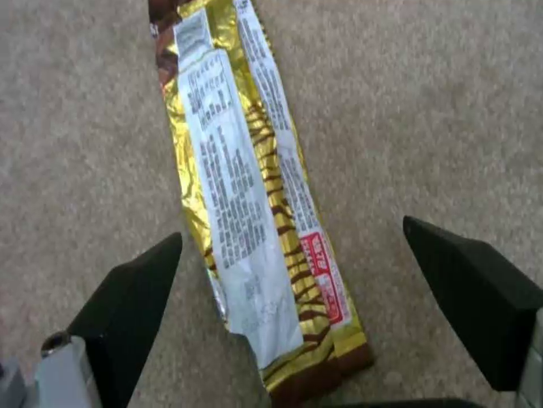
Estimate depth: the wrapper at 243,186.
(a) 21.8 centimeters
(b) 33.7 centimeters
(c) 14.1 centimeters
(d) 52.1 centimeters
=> c
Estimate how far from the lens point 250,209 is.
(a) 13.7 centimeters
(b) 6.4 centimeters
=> a
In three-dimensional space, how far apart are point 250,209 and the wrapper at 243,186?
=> 1.0 centimeters
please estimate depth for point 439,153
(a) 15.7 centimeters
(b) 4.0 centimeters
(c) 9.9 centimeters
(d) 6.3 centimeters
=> a
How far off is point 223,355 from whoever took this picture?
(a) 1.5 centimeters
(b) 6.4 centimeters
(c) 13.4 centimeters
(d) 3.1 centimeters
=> c
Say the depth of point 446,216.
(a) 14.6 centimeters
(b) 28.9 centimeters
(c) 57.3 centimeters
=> a
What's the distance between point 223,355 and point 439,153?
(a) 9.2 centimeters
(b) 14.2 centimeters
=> b
